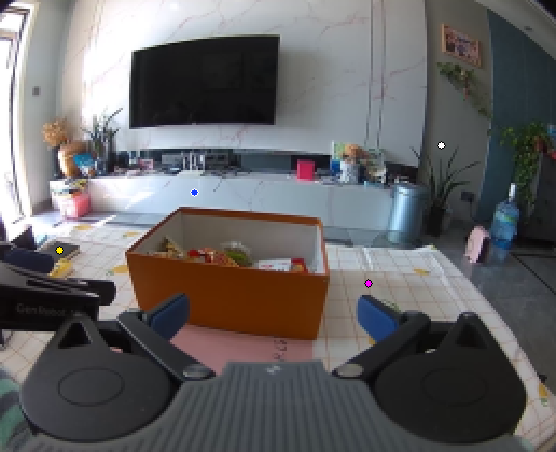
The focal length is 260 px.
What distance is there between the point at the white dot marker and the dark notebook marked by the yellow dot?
~2.446 metres.

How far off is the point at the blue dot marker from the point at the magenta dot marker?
~1.559 metres.

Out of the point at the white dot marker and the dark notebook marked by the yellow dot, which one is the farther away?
The point at the white dot marker.

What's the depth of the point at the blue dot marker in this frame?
~1.798 metres.

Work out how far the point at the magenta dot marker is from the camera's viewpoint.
~0.501 metres.

